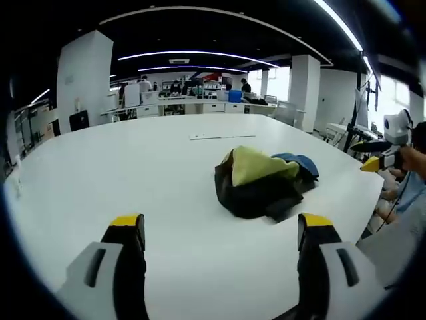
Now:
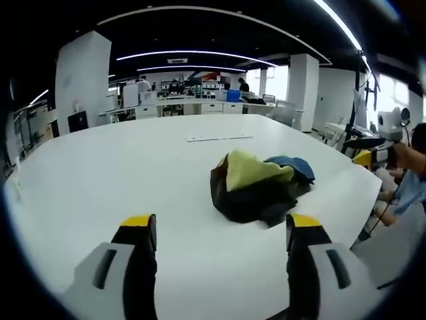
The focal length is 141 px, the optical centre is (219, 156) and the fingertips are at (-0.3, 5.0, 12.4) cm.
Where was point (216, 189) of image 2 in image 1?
[222, 185]
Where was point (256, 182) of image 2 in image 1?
[262, 177]
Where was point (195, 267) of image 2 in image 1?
[198, 263]
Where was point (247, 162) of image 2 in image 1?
[254, 157]
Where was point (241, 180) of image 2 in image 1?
[247, 175]
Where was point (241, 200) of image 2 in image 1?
[247, 195]
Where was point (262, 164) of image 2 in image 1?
[268, 159]
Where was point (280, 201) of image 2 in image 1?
[286, 197]
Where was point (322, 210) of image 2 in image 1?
[327, 208]
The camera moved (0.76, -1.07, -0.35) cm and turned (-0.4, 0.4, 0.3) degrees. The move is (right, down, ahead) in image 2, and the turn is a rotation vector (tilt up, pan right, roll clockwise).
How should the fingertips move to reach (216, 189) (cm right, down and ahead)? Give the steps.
Same point in image 1: (222, 185)
Lens distortion: small
Without the rotation = (222, 185) rotated by (0.4, -0.4, -0.3) degrees = (221, 184)
Parallax in x = 221 - 216 = 5 px, too small to triangulate
Depth by eye: about 26.4 cm
Right of the camera = (x - centre x) * depth / focal length = (216 - 219) * 26.4 / 141 = -0.6 cm
Down from the camera = (y - centre y) * depth / focal length = (189 - 156) * 26.4 / 141 = 6.2 cm
From the fingertips = (right, down, depth) - fingertips = (-0.6, 6.2, 26.4) - (-0.3, 5.0, 12.4) = (-0.3, 1.2, 14.0) cm
Would closing now pinch that exact spot? no
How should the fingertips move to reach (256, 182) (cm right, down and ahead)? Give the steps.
Same point in image 1: (262, 177)
Lens distortion: small
Without the rotation = (262, 177) rotated by (0.4, -0.4, -0.3) degrees = (261, 176)
Parallax in y = 176 - 182 = -6 px, too small to triangulate
Depth by eye: about 23.7 cm
Right of the camera: about 6.5 cm
Down from the camera: about 4.5 cm
From the fingertips = (right, down, depth) - fingertips = (6.5, 4.5, 23.7) - (-0.3, 5.0, 12.4) = (6.8, -0.5, 11.3) cm
Would closing now pinch that exact spot? no
